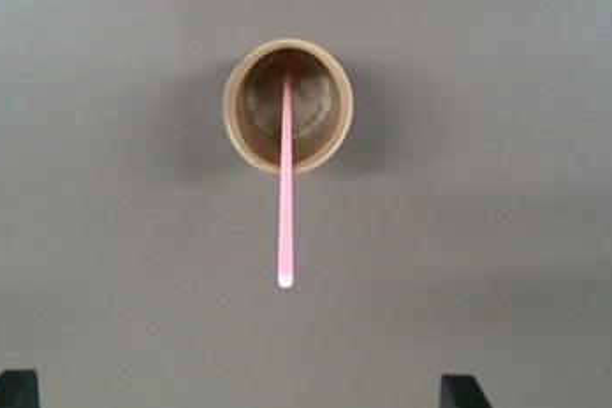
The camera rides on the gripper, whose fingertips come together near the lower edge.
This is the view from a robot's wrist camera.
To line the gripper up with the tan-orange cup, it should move 31 mm to the right and 39 mm up.
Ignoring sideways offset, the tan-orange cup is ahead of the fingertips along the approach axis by 373 mm.
